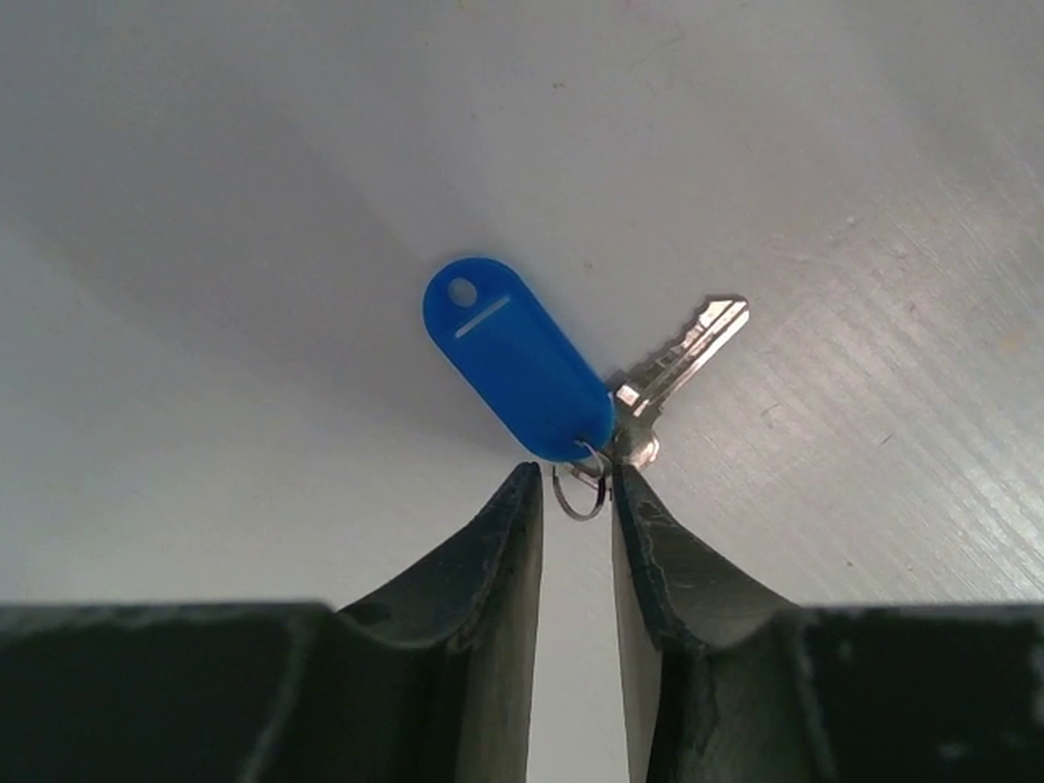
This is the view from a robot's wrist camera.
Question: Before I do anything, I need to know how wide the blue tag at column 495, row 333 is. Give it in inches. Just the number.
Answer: 0.8

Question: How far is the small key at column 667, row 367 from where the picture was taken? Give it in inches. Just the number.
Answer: 5.8

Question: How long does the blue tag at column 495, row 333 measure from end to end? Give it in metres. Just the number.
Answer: 0.048

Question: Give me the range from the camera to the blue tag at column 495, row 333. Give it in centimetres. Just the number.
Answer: 14.3

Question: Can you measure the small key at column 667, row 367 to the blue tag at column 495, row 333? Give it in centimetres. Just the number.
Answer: 3.6

